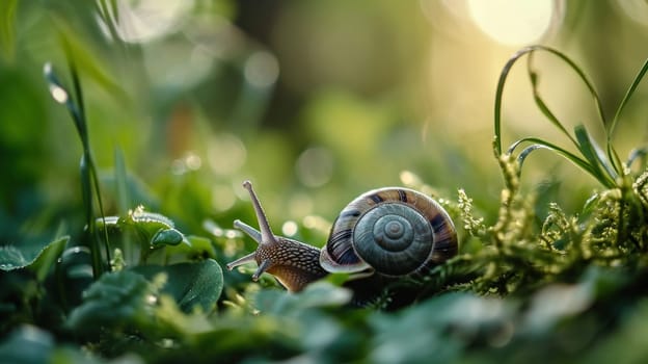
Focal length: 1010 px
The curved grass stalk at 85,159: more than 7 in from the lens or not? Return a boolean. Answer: true
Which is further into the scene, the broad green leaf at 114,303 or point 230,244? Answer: point 230,244
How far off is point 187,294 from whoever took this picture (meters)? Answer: approx. 0.240 m
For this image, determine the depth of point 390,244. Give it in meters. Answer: approx. 0.261 m
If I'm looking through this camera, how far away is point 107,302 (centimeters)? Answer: approx. 21.1 cm
